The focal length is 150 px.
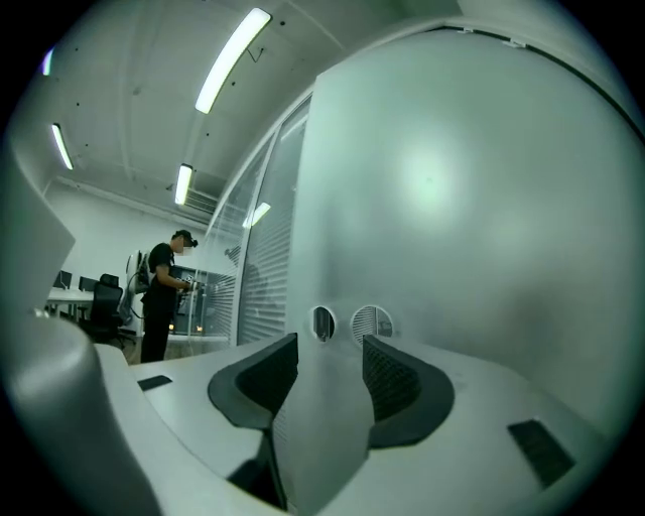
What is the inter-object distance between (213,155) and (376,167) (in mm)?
3492

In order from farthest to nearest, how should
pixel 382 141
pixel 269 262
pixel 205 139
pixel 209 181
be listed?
pixel 209 181 > pixel 205 139 > pixel 269 262 > pixel 382 141

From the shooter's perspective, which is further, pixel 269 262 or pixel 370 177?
pixel 269 262

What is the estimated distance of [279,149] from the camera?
73.6 cm

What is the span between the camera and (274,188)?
59.8 cm

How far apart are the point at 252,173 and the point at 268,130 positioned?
2.040 feet

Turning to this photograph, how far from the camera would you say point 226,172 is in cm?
269.1

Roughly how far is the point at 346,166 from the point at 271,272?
35.2cm

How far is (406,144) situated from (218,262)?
132.7 centimetres

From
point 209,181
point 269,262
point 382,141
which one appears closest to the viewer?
point 382,141

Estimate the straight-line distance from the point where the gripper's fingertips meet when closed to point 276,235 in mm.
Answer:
417

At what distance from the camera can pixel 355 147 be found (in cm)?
31.2

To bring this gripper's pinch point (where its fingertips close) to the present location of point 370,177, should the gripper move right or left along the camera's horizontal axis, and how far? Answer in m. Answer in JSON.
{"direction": "right", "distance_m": 0.096}

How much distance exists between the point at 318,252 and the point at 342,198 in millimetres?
123

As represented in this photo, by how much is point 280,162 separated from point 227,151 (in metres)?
2.715

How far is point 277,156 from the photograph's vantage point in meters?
0.715

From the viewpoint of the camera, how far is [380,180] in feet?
0.806

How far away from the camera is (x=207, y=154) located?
2.183m

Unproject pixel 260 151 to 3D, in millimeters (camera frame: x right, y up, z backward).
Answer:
(-524, 893, -1071)

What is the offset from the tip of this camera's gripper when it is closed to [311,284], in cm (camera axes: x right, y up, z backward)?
(-1.5, 0.1, -19.0)

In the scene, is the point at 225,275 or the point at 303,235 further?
the point at 225,275

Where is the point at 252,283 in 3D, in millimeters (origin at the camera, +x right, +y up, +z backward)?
(-261, -94, -530)

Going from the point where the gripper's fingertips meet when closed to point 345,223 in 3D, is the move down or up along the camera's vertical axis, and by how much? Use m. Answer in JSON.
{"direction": "up", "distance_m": 0.120}

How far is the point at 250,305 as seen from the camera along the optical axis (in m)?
0.507

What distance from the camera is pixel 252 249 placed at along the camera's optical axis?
59.8 centimetres

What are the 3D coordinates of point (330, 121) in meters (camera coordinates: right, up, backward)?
(0.024, 0.482, -0.430)

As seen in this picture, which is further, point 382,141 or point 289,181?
point 289,181
